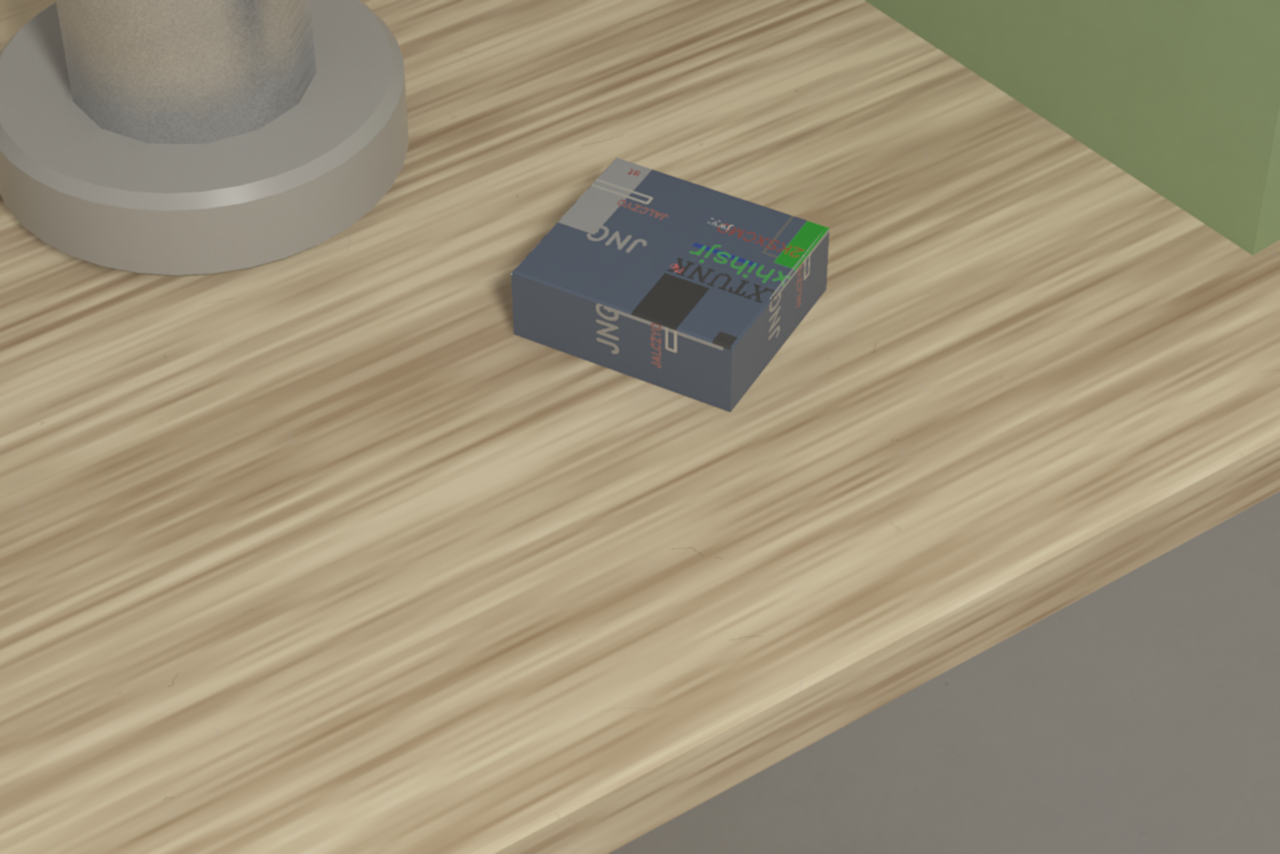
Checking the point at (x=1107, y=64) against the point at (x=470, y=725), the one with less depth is the point at (x=470, y=725).
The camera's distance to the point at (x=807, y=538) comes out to eight hundred sixty-nine millimetres.
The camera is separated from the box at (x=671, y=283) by nine hundred fifteen millimetres.
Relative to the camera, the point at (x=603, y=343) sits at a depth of nine hundred nineteen millimetres.
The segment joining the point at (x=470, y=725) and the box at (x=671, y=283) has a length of one hundred seventy-four millimetres.
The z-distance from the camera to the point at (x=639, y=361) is nine hundred sixteen millimetres.
